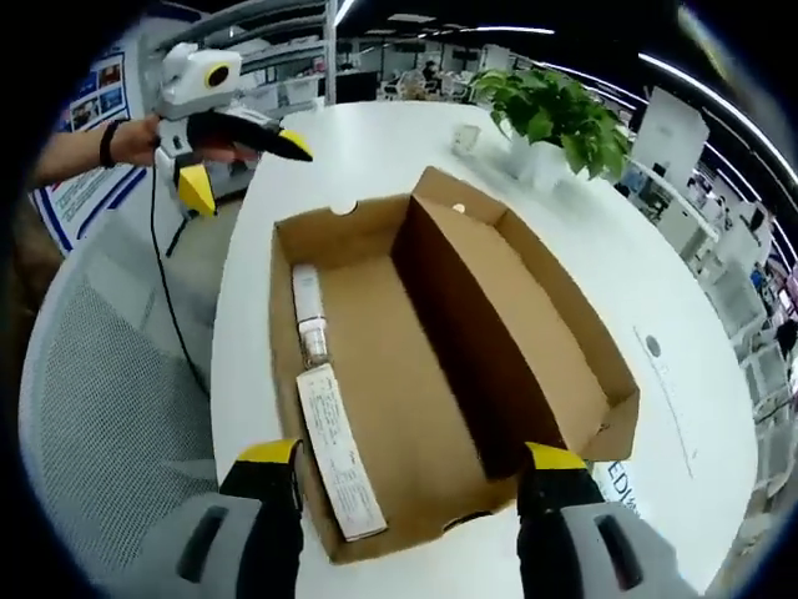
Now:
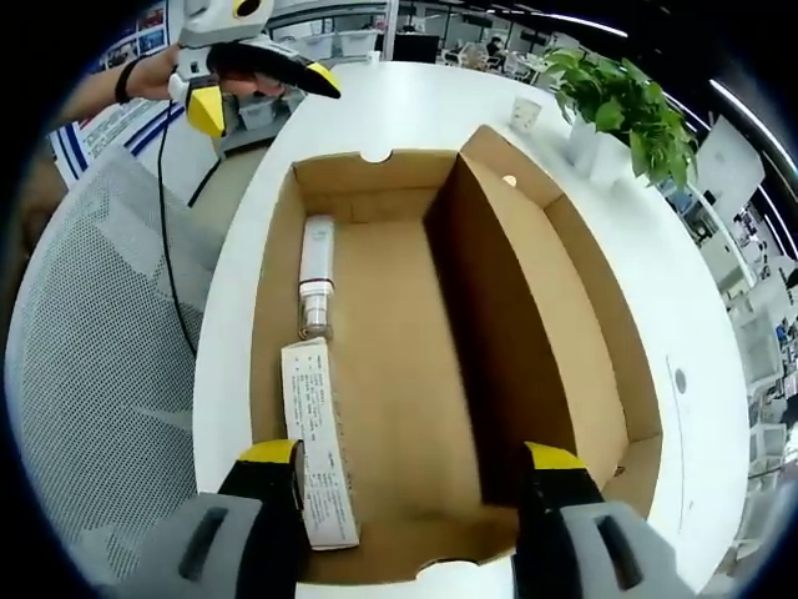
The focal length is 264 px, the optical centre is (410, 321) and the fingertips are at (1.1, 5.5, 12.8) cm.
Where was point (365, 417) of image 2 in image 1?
[371, 423]
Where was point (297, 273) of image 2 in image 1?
[294, 316]
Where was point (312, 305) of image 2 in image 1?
[311, 339]
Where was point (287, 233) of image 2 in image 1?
[280, 284]
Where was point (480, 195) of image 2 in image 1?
[435, 229]
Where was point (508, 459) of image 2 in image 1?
[499, 432]
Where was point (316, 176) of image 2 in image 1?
[295, 232]
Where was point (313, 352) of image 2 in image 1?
[323, 376]
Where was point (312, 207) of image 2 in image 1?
[294, 258]
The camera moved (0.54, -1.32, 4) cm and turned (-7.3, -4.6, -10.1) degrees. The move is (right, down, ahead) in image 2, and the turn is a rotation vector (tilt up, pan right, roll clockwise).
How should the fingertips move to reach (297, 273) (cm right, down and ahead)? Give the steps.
In image 1: (294, 316)
Lens distortion: small
Corrected for the turn = (294, 316) rotated by (7.3, 4.6, 10.1) degrees = (322, 265)
Parallax in x = 322 − 297 = 25 px
Pixels from centre = 322 − 410 = -88 px
Depth = (focal length × move right − pixels from centre × move ahead) / parallax = (264 × 0.54 − (-88) × 4) / 25 = (142.56 − (-352)) / 25 = 494.56 / 25 = 19.8 cm
Right of the camera ≈ -9.1 cm
Down from the camera ≈ -3.9 cm
From the fingertips = (right, down, depth) − fingertips = (-9.1, -3.9, 19.8) − (1.1, 5.5, 12.8) = (-10.2, -9.4, 7.0) cm
Would the fingertips close on that exact spot? no
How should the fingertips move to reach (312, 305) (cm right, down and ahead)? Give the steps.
In image 1: (311, 339)
Lens distortion: small
Corrected for the turn = (311, 339) rotated by (7.3, 4.6, 10.1) degrees = (335, 290)
Parallax in x = 335 − 312 = 23 px
Pixels from centre = 335 − 410 = -75 px
Depth = (focal length × move right − pixels from centre × move ahead) / parallax = (264 × 0.54 − (-75) × 4) / 23 = (142.56 − (-300)) / 23 = 442.56 / 23 = 19.2 cm
Right of the camera ≈ -7.5 cm
Down from the camera ≈ -1.3 cm
From the fingertips = (right, down, depth) − fingertips = (-7.5, -1.3, 19.2) − (1.1, 5.5, 12.8) = (-8.6, -6.8, 6.4) cm
Would the fingertips close on that exact spot? no
